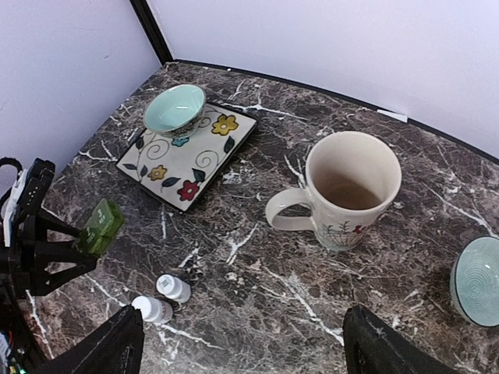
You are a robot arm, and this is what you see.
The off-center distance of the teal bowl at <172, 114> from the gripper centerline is 132 millimetres left.
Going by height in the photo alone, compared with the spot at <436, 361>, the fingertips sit higher.
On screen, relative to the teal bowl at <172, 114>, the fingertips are lower.
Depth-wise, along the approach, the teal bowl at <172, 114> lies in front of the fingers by 425 millimetres.
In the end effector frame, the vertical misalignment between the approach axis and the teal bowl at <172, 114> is 5 millimetres up.
